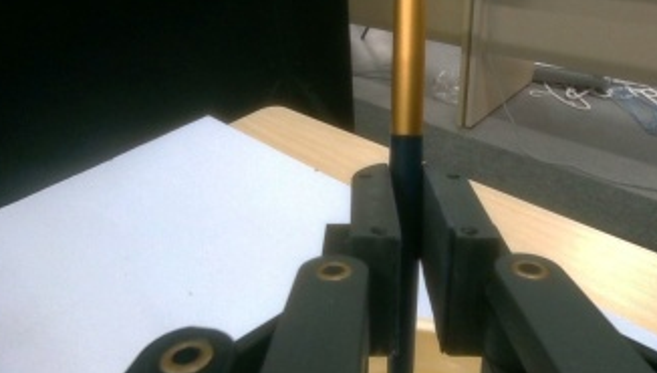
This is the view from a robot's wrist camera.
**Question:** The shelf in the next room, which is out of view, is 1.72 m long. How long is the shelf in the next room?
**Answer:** The shelf in the next room is 1.72 m long.

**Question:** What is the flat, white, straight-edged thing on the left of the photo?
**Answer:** It is a white sheet or board lying on the table.

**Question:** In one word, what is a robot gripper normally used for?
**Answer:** Grasping

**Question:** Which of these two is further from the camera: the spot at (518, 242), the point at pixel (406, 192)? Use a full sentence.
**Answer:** Checking the spot at (518, 242) against the point at pixel (406, 192), the farther from the camera turns out to be the spot at (518, 242).

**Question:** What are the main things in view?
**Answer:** Gripper, gold-and-dark rod, white sheet, wooden tabletop, cables

